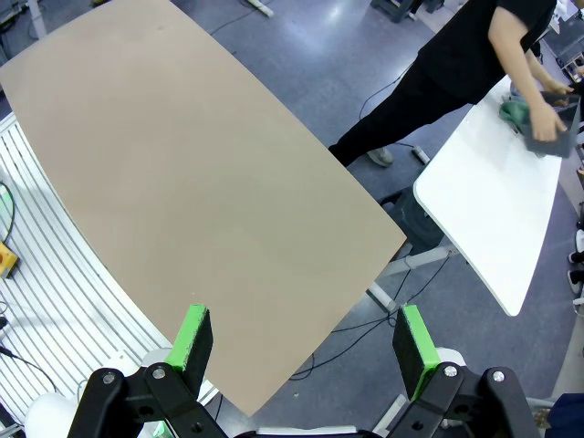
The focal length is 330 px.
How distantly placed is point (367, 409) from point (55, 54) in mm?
2071

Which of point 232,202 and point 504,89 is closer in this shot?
point 232,202

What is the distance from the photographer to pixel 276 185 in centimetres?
78.4

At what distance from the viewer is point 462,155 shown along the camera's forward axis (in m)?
1.04

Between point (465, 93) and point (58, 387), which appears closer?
point (58, 387)

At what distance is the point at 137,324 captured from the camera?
729 millimetres

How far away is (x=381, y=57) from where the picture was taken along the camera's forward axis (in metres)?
2.39

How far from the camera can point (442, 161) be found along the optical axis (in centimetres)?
99.3

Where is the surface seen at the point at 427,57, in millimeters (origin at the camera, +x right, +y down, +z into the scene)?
(477, -600, 1005)

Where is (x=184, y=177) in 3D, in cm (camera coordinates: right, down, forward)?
(-24.7, -11.1, 72.2)

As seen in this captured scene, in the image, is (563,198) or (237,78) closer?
(237,78)

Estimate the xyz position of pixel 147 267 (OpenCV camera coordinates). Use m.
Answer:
(-0.305, 0.087, 0.644)

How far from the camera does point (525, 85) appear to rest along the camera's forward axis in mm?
785

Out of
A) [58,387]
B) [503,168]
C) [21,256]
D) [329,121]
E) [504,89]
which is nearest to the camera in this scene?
[58,387]

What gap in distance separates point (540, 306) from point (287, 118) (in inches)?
106.80

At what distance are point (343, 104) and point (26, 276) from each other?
6.583 feet

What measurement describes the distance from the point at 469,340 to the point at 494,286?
1236 mm

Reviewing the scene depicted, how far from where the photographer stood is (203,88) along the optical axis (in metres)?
0.80

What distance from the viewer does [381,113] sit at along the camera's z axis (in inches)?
52.87

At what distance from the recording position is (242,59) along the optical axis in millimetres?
1961

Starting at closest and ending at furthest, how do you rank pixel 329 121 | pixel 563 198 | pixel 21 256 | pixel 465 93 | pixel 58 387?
pixel 58 387
pixel 21 256
pixel 465 93
pixel 329 121
pixel 563 198

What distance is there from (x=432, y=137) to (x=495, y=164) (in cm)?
129.6

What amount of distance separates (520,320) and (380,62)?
7.664 ft
